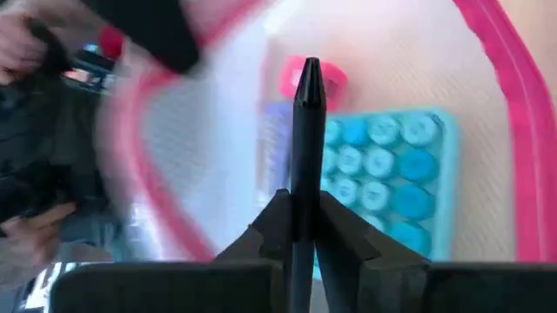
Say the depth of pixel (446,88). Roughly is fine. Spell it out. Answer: eighteen centimetres
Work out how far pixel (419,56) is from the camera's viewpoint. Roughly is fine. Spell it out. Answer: twenty centimetres
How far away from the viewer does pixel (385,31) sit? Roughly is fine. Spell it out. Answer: twenty-two centimetres
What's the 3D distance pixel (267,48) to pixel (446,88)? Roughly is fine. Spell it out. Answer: twenty-one centimetres
